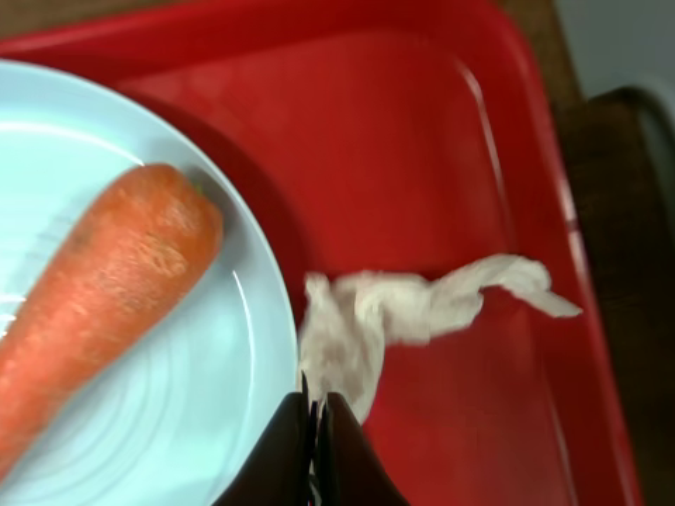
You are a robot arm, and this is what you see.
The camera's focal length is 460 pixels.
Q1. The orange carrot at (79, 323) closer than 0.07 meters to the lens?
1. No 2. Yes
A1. 1.

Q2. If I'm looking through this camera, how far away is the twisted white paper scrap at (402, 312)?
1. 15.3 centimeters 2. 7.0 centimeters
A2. 1.

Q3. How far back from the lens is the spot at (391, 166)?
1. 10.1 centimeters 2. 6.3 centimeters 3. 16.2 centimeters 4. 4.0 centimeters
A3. 3.

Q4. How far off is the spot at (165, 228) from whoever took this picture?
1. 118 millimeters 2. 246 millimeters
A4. 1.

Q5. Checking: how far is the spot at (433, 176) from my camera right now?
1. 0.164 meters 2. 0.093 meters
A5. 1.

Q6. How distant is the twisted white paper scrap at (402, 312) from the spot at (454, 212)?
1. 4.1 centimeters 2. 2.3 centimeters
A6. 1.

